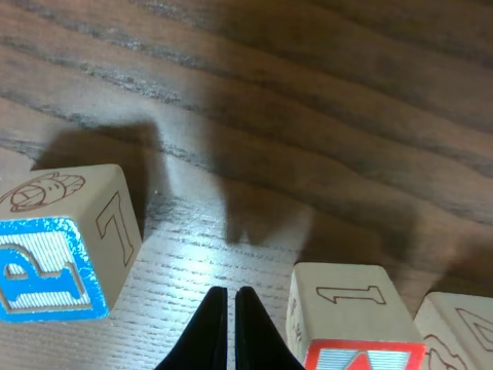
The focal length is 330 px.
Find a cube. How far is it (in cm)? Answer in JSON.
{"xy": [48, 239], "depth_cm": 7.3}
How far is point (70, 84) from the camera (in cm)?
8.8
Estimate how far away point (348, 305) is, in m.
0.093
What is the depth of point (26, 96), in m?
0.089
